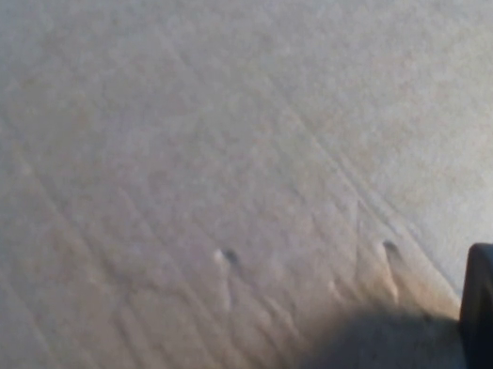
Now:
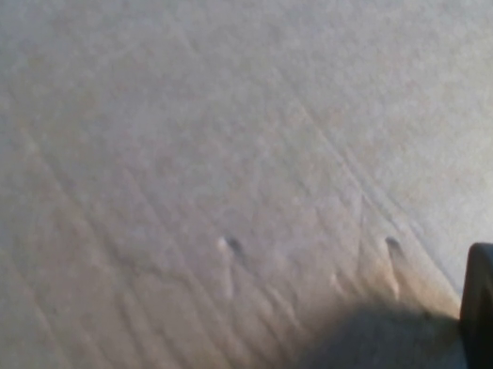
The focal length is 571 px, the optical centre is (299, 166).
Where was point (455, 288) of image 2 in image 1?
[455, 289]
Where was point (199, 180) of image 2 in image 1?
[194, 194]
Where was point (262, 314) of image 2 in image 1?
[261, 324]
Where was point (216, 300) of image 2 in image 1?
[214, 313]
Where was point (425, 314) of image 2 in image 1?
[425, 316]
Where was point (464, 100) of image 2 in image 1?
[459, 99]
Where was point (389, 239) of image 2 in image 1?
[386, 243]
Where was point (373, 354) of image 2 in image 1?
[373, 359]
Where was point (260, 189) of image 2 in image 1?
[255, 199]
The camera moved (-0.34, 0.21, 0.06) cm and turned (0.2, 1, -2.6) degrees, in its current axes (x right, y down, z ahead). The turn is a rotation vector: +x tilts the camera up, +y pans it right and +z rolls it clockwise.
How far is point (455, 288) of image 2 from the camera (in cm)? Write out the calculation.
Same point in image 1: (455, 289)
Lens distortion: small
With the camera's turn undone = (455, 289) rotated by (-0.2, -1, 2.6) degrees = (439, 297)
Shift in x = 439 - 455 = -16 px
Pixels from centre = 439 - 299 = 140 px
Depth = (focal length × move right - pixels from centre × move ahead) / shift = (571 × (-0.34) - 140 × 0.06) / (-16) = (-194.14 - 8.4) / (-16) = -202.54 / (-16) = 12.7 cm
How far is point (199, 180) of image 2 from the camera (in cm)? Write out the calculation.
Same point in image 1: (194, 194)
Lens distortion: small
With the camera's turn undone = (194, 194) rotated by (-0.2, -1, 2.6) degrees = (182, 191)
Shift in x = 182 - 199 = -17 px
Pixels from centre = 182 - 299 = -117 px
Depth = (focal length × move right - pixels from centre × move ahead) / shift = (571 × (-0.34) - (-117) × 0.06) / (-17) = (-194.14 - (-7.02)) / (-17) = -187.12 / (-17) = 11.0 cm
